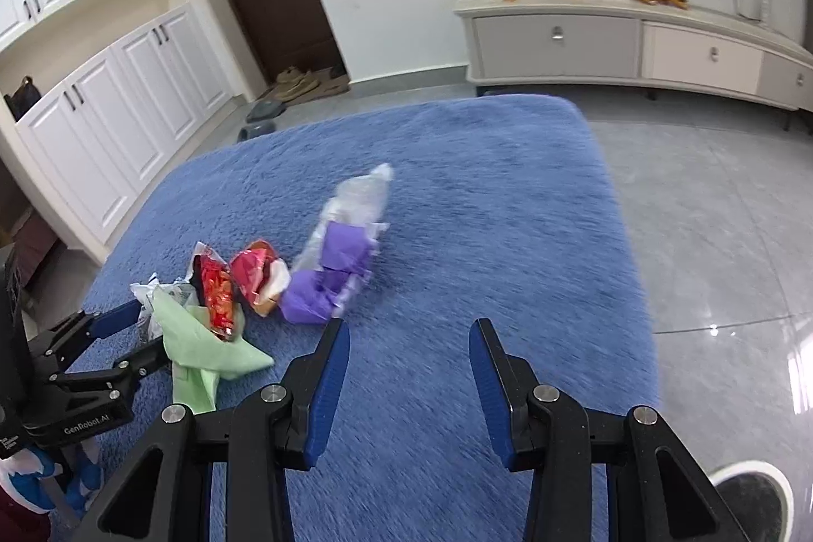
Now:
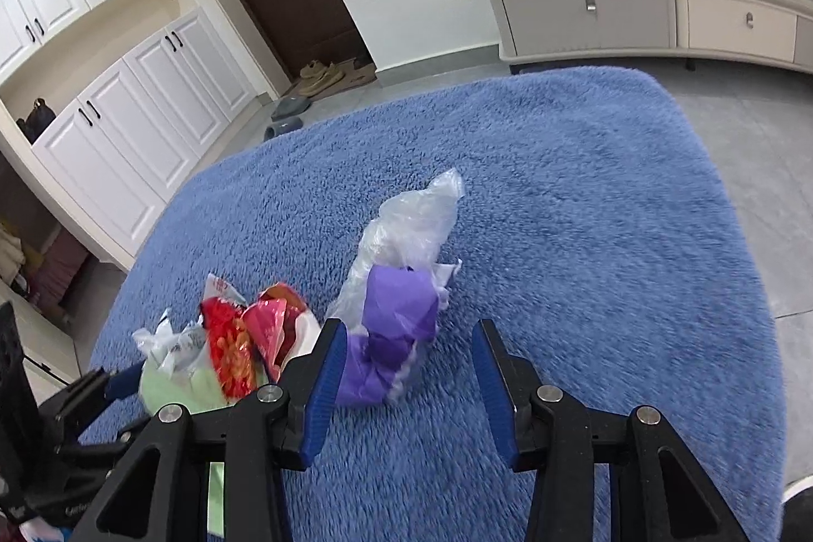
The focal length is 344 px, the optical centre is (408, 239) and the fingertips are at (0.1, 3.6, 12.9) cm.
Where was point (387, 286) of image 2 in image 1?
[336, 235]
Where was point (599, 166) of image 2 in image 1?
[505, 170]
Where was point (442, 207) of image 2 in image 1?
[377, 187]
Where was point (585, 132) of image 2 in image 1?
[501, 145]
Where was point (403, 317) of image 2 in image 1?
[345, 255]
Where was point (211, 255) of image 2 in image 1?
[197, 230]
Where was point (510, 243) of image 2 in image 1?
[428, 220]
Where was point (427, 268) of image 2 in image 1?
[365, 228]
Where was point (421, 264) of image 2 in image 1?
[361, 225]
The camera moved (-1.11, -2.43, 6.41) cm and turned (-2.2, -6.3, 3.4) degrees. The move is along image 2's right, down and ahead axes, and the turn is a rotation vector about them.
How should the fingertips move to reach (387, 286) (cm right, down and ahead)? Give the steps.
In image 1: (336, 235)
Lens distortion: small
With the camera's turn undone = (336, 235) rotated by (2.2, 6.3, -3.4) degrees = (374, 225)
Parallax in y = 225 - 286 = -61 px
Pixels from centre = 225 - 239 = -14 px
Depth = (focal length * move down - pixels from centre * move ahead) / parallax = (344 * (-2.43) - (-14) * 6.41) / (-61) = (-835.92 - (-89.74)) / (-61) = -746.18 / (-61) = 12.2 cm
Right of the camera = (x - centre x) * depth / focal length = (387 - 408) * 12.2 / 344 = -0.7 cm
Down from the camera = (y - centre y) * depth / focal length = (286 - 239) * 12.2 / 344 = 1.7 cm
Offset = (right, down, depth) - fingertips = (-0.7, 1.7, 12.2) - (0.1, 3.6, 12.9) = (-0.8, -1.9, -0.7) cm
Would the fingertips close on that exact spot? no
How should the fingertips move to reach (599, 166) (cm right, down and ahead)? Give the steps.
In image 1: (505, 170)
Lens distortion: too large to triangulate
Depth by eye ≈ 16.3 cm
Right of the camera ≈ 10.3 cm
Down from the camera ≈ -4.0 cm
Offset = (right, down, depth) - fingertips = (10.3, -4.0, 16.3) - (0.1, 3.6, 12.9) = (10.2, -7.6, 3.4) cm
Would the fingertips close on that exact spot? no
